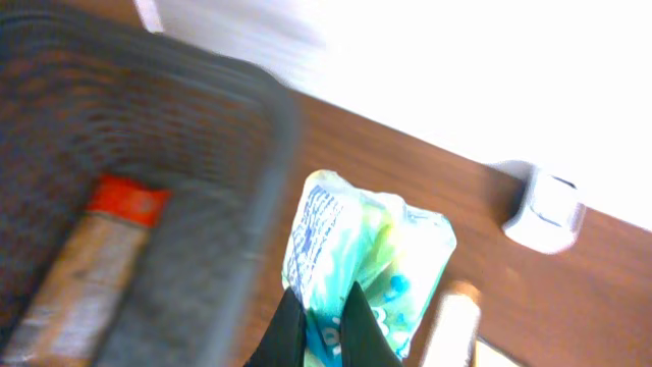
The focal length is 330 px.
(1) Less than 7 inches between the lens and the point at (302, 132)? Write 1 for yes and 0 for no.
Solution: 0
(2) What's the camera depth reading for the point at (620, 225)?
Solution: about 27.1 inches
(3) Camera-to-point at (362, 182) range?
Solution: about 24.2 inches
(4) Estimate how far the point at (302, 132) lies from the point at (233, 204) in the physical scene.
Solution: about 10.3 inches
(5) How far does the point at (362, 182) sit from the point at (602, 264)?
Solution: about 19.7 inches
